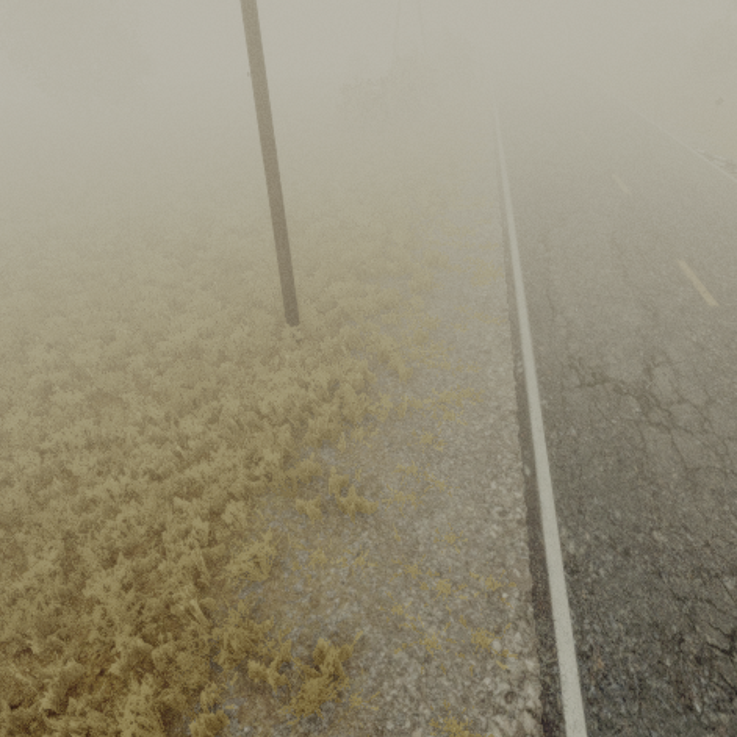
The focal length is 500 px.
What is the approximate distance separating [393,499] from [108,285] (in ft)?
32.2

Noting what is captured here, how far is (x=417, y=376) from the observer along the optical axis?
31.3ft

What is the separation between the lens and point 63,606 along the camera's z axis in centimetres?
594

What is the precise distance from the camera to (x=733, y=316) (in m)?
10.4

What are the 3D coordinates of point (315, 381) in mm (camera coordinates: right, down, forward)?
(-964, 202, 8727)

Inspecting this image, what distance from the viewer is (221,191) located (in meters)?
19.3

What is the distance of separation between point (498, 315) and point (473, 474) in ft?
15.4

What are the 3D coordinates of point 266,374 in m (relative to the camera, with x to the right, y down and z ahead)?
(-1.99, 0.10, 9.49)

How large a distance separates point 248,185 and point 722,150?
1877 centimetres

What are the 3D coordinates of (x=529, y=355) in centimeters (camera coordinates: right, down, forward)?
(296, -26, 972)

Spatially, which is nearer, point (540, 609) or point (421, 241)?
point (540, 609)

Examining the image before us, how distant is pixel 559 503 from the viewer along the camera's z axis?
6978 millimetres

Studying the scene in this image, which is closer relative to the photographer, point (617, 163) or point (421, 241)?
point (421, 241)

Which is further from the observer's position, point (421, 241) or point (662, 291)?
point (421, 241)

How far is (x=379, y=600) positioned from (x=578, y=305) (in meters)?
7.74

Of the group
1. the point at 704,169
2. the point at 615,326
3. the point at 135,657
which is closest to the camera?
the point at 135,657

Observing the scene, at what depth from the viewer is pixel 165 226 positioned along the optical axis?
16274 mm

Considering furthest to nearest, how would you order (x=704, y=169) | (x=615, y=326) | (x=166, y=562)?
(x=704, y=169), (x=615, y=326), (x=166, y=562)

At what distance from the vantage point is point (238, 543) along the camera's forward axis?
21.9ft

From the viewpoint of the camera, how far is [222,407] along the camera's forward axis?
8613 mm

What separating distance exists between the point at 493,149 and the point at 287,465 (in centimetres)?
2056
